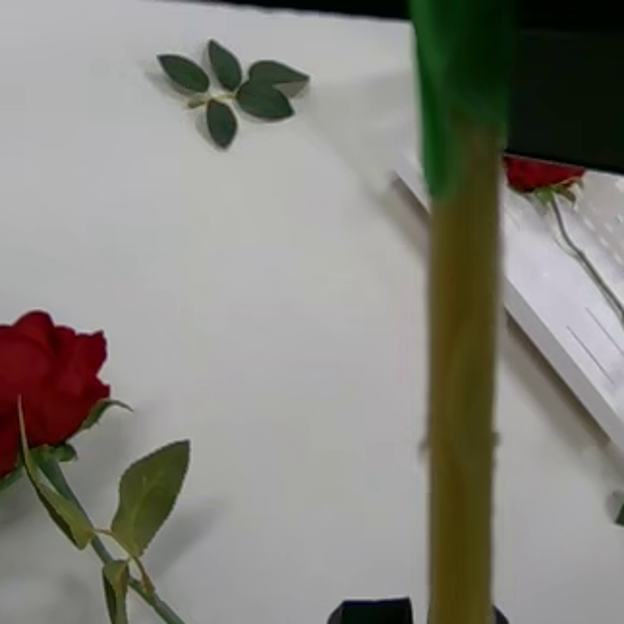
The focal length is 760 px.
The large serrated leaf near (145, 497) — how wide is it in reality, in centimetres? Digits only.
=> 2.7
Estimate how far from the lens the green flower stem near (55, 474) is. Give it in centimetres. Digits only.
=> 34.9
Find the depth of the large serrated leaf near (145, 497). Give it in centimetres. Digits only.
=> 34.9
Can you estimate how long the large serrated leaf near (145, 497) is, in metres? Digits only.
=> 0.048
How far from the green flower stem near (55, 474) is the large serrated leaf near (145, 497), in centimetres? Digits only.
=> 4.4
